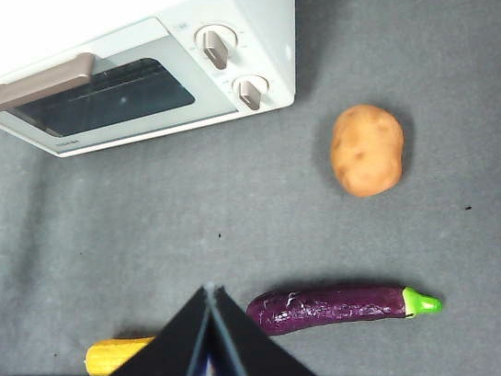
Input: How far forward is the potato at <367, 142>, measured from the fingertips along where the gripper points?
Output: about 26.1 cm
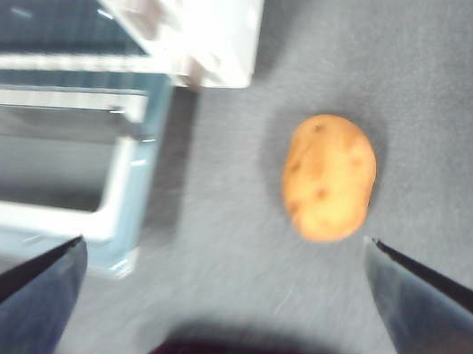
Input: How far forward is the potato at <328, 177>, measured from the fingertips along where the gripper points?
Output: about 13.8 cm
